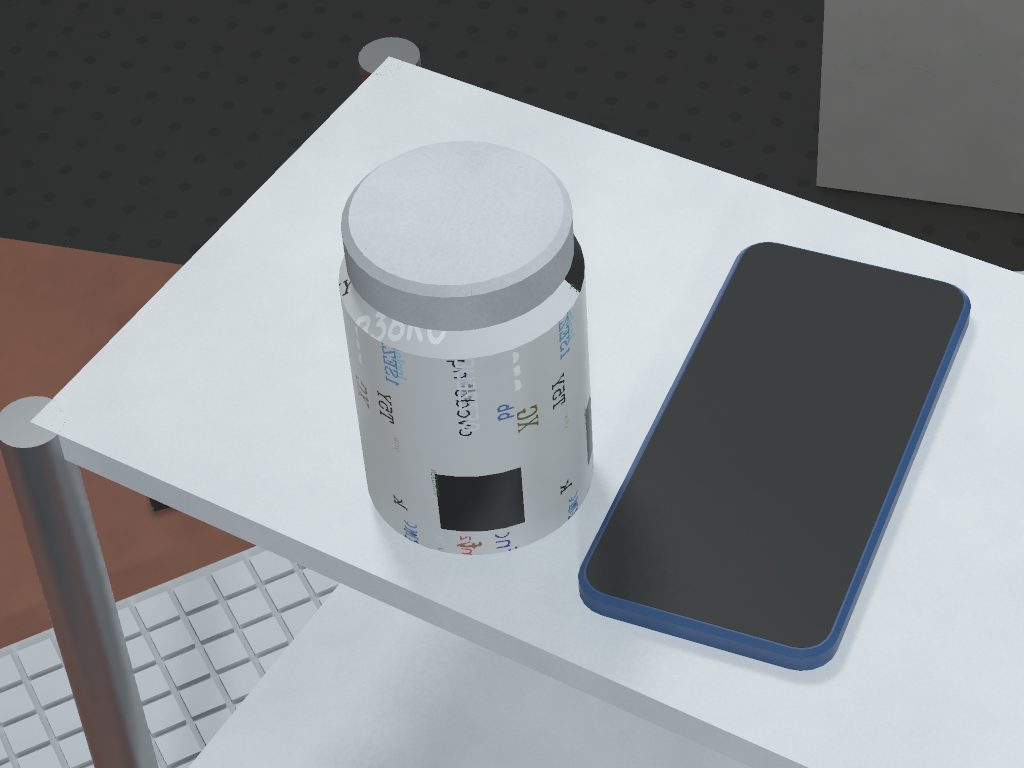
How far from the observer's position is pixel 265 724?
859mm

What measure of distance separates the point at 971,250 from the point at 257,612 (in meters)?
1.49

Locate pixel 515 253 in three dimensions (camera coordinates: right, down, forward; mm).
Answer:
(1, -31, 586)

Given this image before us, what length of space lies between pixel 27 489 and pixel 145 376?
4.6 centimetres

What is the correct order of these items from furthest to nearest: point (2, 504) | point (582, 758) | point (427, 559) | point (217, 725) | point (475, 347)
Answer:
point (2, 504) → point (217, 725) → point (582, 758) → point (427, 559) → point (475, 347)

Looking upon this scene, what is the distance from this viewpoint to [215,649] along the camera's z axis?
112.4 cm

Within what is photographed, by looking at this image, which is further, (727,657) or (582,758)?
(582,758)

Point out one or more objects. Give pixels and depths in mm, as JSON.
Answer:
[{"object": "jar", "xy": [468, 346], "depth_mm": 591}]

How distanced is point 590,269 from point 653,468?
8.8 cm

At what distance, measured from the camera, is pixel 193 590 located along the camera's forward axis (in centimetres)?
114.9

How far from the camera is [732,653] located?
24.55 inches

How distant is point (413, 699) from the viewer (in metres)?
0.86

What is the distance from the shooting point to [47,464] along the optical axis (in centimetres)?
69.3

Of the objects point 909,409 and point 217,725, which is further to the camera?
point 217,725

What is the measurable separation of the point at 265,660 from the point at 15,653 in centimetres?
11.6

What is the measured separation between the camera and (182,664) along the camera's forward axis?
3.672 feet

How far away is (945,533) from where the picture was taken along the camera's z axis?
2.123ft

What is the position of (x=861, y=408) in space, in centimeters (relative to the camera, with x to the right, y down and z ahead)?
(9.4, 0.7, 66.8)
